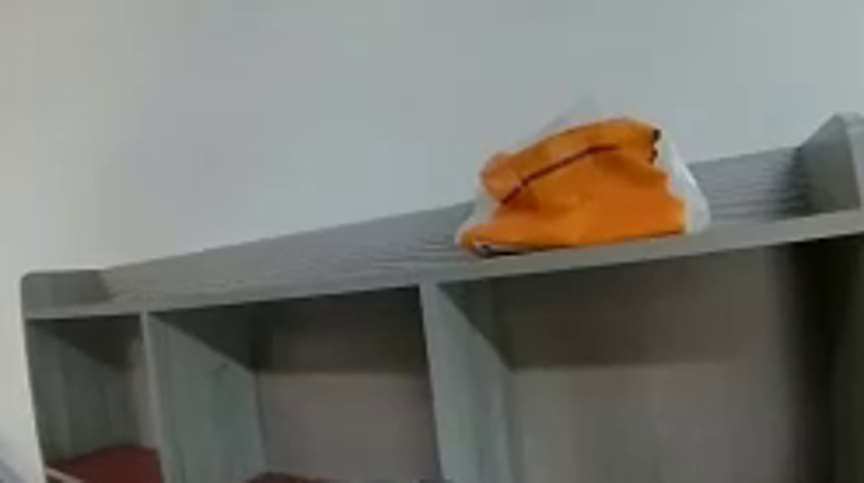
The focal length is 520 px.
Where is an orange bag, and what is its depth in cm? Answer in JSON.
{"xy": [589, 190], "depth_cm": 33.7}
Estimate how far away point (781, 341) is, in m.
0.344
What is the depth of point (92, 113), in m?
0.757
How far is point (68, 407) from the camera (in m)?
0.638
